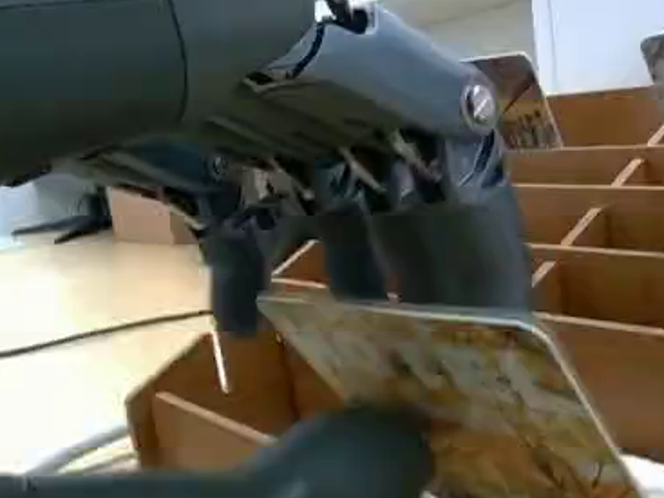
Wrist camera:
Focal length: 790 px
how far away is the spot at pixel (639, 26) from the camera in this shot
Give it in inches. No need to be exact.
21
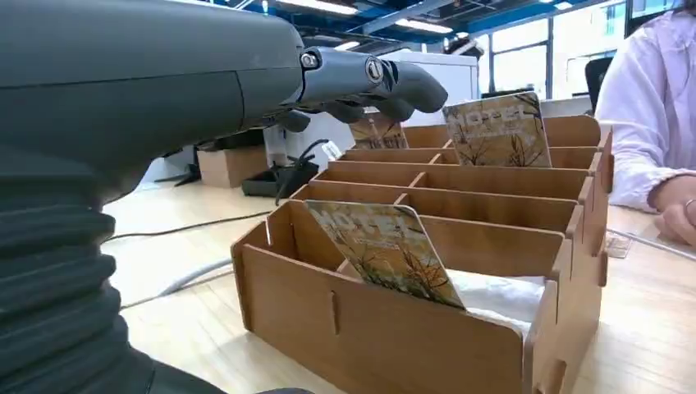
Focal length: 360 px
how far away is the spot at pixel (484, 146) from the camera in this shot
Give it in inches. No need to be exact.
8
